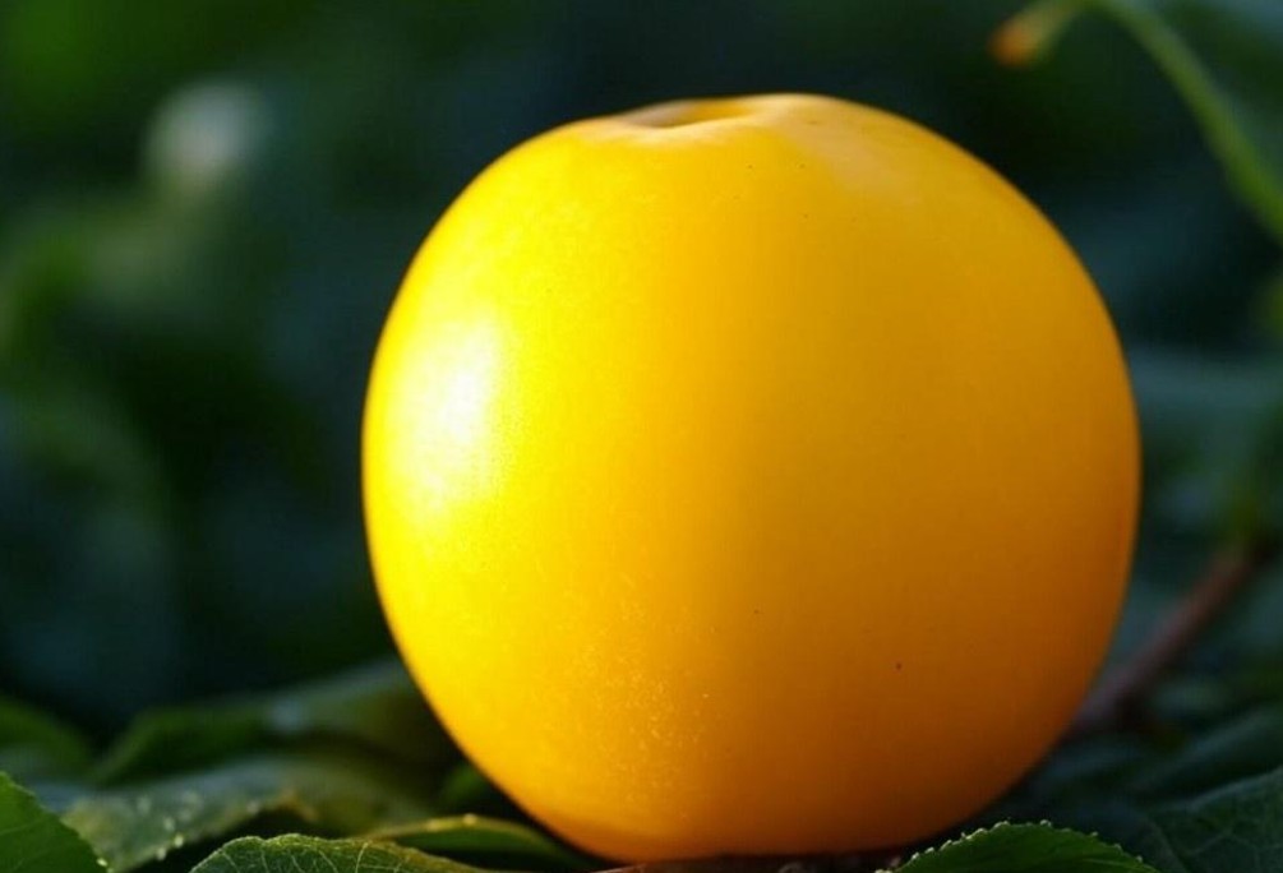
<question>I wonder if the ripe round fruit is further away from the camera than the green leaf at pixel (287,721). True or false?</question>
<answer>false</answer>
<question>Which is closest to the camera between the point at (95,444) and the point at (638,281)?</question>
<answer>point at (638,281)</answer>
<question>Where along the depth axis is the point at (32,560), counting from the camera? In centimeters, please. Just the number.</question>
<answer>18.2</answer>
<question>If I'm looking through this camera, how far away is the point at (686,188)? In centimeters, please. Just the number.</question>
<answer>11.8</answer>
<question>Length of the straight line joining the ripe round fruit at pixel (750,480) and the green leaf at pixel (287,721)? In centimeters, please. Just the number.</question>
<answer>3.7</answer>
